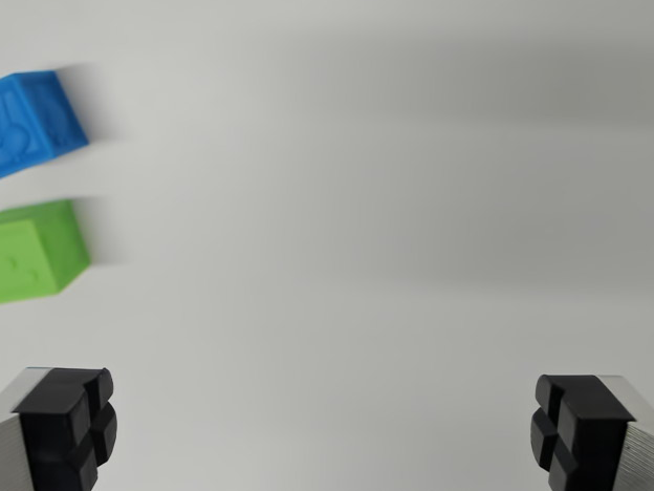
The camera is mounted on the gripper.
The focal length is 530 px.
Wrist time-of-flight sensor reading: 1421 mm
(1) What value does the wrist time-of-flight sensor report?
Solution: The wrist time-of-flight sensor reports 1421 mm.
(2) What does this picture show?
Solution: Two brightly coloured blocks, one blue and one green, sit at the left edge of a plain pale grey surface, with the black-tipped fingers of an open gripper at the bottom corners.
(3) Estimate the distance between the camera and the point at (480,446). No need to be exact.
Solution: about 18 inches
(4) Please tell me the depth of the green cube at pixel (34,252) as seen from the camera. No need to be exact.
Solution: about 14 inches
(5) Is the point at pixel (369,203) more remote from the camera than the blue cube at pixel (34,121)?
Solution: yes
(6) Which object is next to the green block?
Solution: A blue block is next to the green block.
(7) How far does the point at pixel (369,203) sit from the green cube at pixel (34,252)? No need to be exact.
Solution: about 9 inches
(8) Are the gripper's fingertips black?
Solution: Yes, the gripper's fingertips are black.
